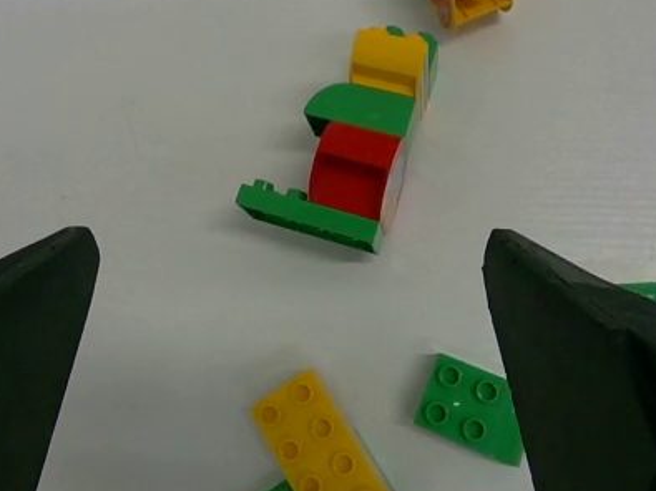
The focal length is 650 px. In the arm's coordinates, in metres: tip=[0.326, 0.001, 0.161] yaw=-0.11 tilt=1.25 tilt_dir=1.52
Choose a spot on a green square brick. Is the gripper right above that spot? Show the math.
Green square brick: at (467, 405)
Spot straight below the gripper: (360, 327)
Error right in the image ≈ 0.045 m
Error up in the image ≈ -0.035 m
Image right, in the arm's axes = (cos(yaw), sin(yaw)) = (cos(-0.11), sin(-0.11)) = (0.994, -0.110)
Image up, in the arm's axes = (-sin(yaw), cos(yaw)) = (0.110, 0.994)
Move = error right × image right + error up × image up = 0.045 × (0.994, -0.110) + (-0.035) × (0.110, 0.994) = (0.041, -0.040) m
Target = tip + move = (0.326, 0.001) + (0.041, -0.040) = (0.367, -0.039) m
Length of the move = √(0.041² + (-0.040)²) = 0.057 m
Lined up (within 0.02 m)? 0.057 ≥ 0.02, so no
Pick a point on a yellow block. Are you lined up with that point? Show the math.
Yellow block: at (334, 476)
Spot straight below the gripper: (360, 327)
Error right in the image ≈ -0.009 m
Error up in the image ≈ -0.062 m
Image right, in the arm's axes = (cos(yaw), sin(yaw)) = (cos(-0.11), sin(-0.11)) = (0.994, -0.110)
Image up, in the arm's axes = (-sin(yaw), cos(yaw)) = (0.110, 0.994)
Move = error right × image right + error up × image up = -0.009 × (0.994, -0.110) + (-0.062) × (0.110, 0.994) = (-0.016, -0.061) m
Target = tip + move = (0.326, 0.001) + (-0.016, -0.061) = (0.310, -0.060) m
Length of the move = √((-0.016)² + (-0.061)²) = 0.063 m
Lined up (within 0.02 m)? 0.063 ≥ 0.02, so no
